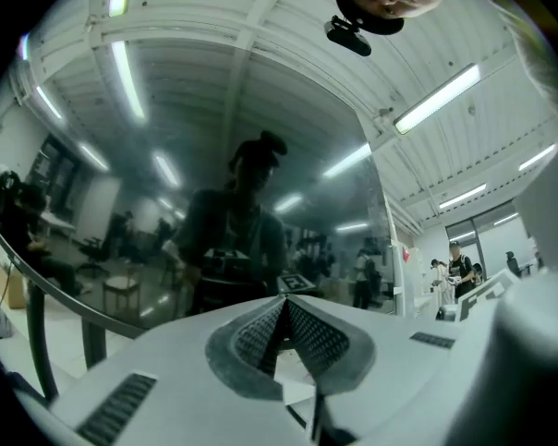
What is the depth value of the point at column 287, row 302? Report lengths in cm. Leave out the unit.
9.7

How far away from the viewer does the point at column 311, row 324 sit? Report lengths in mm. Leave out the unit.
74

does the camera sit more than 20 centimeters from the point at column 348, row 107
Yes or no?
Yes

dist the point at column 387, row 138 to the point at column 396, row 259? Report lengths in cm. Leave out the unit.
144.3

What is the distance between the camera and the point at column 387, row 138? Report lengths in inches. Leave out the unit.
51.7

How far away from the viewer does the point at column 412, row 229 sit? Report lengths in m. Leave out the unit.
2.926

